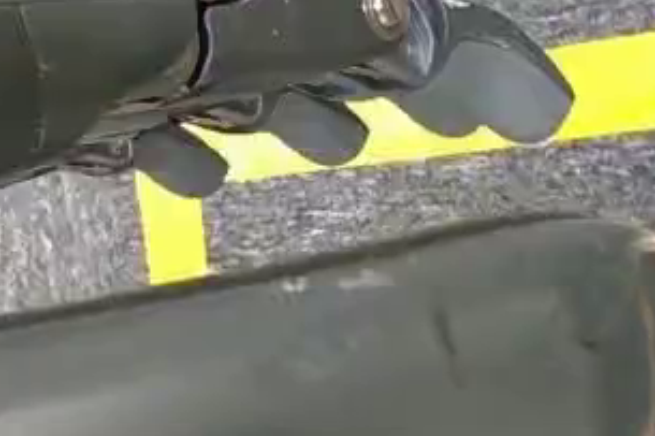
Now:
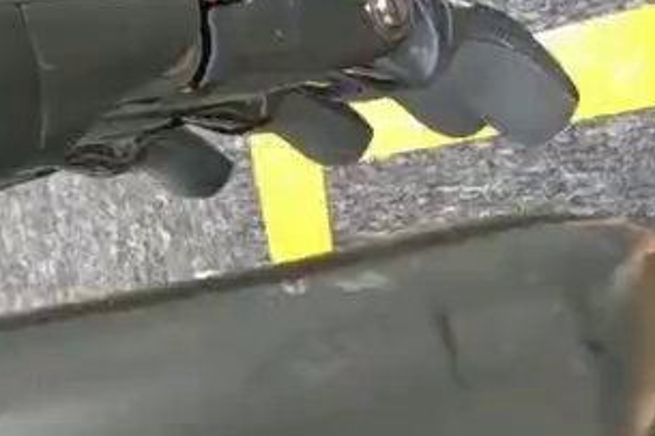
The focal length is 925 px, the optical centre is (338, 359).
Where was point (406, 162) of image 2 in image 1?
[278, 185]
